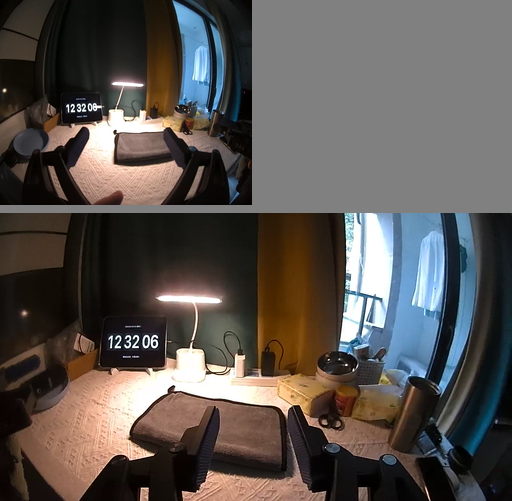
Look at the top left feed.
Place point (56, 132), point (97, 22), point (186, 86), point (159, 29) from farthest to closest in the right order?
1. point (186, 86)
2. point (159, 29)
3. point (97, 22)
4. point (56, 132)

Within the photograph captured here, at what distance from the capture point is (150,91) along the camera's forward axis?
0.63 meters

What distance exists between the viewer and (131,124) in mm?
579

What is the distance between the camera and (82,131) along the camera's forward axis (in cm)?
9.3

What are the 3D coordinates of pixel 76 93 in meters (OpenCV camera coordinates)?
(-0.291, -0.051, 0.529)

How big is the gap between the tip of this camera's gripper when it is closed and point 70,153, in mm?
81

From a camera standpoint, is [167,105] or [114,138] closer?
[114,138]

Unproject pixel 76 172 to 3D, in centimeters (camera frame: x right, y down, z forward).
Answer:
(-14.9, 21.4, 21.0)

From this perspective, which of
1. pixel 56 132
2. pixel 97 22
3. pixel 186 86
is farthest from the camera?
pixel 186 86

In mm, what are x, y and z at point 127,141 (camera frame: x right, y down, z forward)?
(9, 171, 399)

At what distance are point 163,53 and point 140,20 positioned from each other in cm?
28.0

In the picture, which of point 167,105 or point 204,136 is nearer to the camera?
point 204,136

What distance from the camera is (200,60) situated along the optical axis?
1394 mm

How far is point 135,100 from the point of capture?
0.62 m

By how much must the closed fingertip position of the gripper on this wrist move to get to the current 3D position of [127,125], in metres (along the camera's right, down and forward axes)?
(0.016, 0.103, 0.441)

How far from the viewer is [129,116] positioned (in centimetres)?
65.8

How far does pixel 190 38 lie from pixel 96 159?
9.720 ft

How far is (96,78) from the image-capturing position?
0.57 meters

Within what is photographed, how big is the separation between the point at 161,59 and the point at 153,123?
0.42 meters

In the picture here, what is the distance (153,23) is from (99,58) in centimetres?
44.1

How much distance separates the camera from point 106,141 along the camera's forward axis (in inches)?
15.52

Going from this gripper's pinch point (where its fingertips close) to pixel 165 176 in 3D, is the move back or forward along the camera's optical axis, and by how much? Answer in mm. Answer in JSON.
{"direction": "forward", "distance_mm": 84}

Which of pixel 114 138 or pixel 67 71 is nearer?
pixel 114 138

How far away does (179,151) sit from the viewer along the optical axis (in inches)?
2.67

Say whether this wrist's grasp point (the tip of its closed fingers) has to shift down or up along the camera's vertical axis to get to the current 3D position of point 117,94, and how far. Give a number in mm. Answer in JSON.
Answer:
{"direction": "up", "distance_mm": 81}

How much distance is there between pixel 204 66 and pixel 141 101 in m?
1.77

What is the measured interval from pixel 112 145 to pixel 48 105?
1.198 feet
